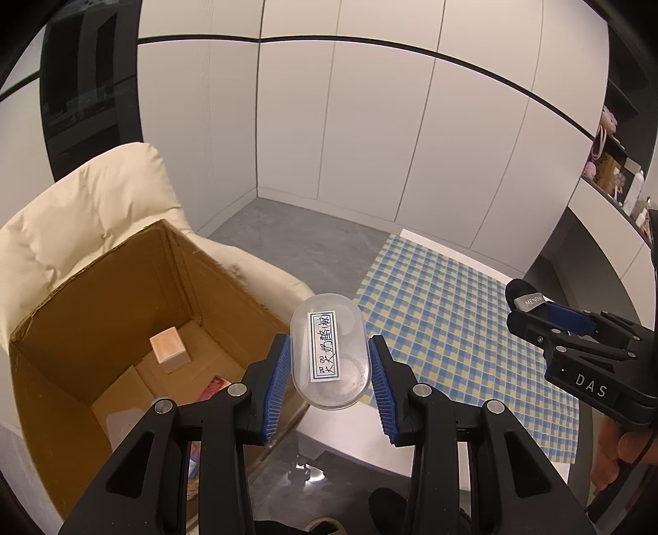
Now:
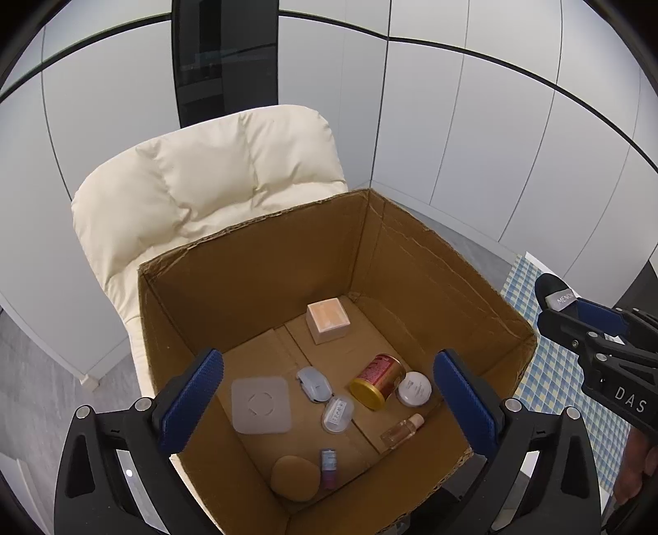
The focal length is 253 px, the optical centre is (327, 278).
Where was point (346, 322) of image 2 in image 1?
[182, 349]
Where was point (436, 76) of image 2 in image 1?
[308, 69]
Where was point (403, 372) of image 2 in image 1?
hidden
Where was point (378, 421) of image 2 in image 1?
hidden
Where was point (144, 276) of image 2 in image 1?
[13, 343]
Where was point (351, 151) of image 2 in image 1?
[228, 163]
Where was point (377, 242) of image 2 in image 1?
[186, 268]
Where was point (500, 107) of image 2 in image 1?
[376, 87]
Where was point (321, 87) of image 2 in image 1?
[186, 106]
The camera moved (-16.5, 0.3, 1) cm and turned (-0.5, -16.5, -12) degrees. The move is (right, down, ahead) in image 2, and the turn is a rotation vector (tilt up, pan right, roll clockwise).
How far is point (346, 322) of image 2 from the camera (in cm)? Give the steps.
Same point in image 1: (182, 349)
Lens distortion: too large to triangulate
Depth by eye ~ 37.2 cm
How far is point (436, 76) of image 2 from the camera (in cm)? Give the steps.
Same point in image 1: (308, 69)
Lens distortion: too large to triangulate
Depth by eye ~ 87.2 cm
